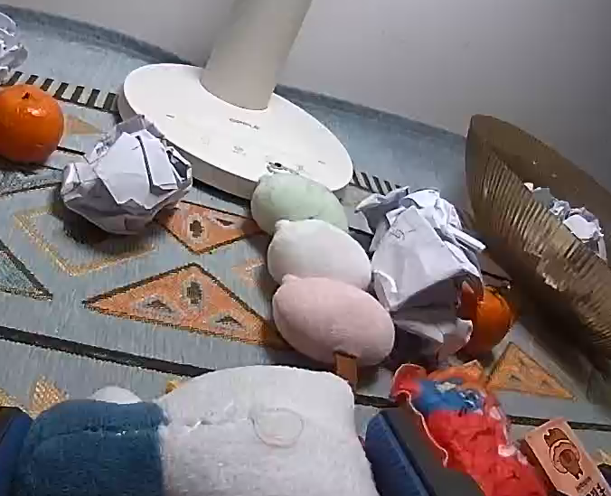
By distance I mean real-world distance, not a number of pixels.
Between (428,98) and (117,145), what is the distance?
336 mm

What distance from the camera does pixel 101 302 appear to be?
193mm

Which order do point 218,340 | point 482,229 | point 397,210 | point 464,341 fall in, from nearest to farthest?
point 218,340 < point 464,341 < point 397,210 < point 482,229

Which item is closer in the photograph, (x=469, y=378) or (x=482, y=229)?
(x=469, y=378)

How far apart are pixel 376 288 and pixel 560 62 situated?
0.372m

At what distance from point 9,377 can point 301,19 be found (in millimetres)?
284

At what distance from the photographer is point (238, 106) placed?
0.362 meters

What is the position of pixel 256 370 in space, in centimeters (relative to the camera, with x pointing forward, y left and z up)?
(11.3, 1.0, -2.6)

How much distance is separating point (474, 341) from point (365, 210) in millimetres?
90

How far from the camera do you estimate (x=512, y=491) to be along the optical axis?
184 mm

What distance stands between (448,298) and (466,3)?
296 mm

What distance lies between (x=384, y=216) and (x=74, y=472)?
0.227 meters

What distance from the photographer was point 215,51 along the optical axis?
13.90 inches

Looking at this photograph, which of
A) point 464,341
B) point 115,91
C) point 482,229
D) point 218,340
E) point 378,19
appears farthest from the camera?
point 378,19

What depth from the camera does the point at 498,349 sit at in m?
0.304

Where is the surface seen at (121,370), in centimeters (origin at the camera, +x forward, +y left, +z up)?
(17.4, 6.0, -4.1)

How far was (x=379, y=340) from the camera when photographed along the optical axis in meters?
0.220

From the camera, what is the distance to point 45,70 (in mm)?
322

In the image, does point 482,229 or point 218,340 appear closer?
point 218,340

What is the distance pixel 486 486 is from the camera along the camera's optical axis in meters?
0.182

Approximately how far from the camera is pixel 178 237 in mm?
247

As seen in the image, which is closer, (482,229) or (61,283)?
(61,283)

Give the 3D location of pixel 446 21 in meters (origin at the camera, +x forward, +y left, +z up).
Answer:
(0.434, -0.126, 0.190)
